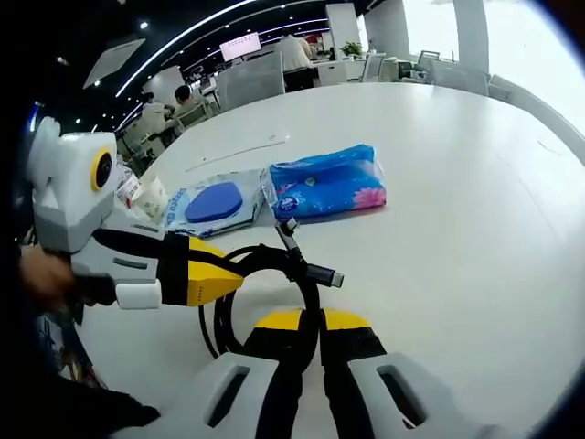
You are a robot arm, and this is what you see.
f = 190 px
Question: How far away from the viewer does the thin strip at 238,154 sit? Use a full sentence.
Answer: From the viewpoint of this photo, the thin strip at 238,154 is 40.8 cm away.

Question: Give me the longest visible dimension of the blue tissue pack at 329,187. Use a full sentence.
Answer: At full length, the blue tissue pack at 329,187 measures close to 13.1 cm.

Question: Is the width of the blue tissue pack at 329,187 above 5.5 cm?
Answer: Yes.

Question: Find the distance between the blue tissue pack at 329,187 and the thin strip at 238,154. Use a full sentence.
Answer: The distance of the blue tissue pack at 329,187 from the thin strip at 238,154 is about 28.8 cm.

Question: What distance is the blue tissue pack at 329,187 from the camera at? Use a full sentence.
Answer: The estimated depth of the blue tissue pack at 329,187 from the camera is 22.6 cm.

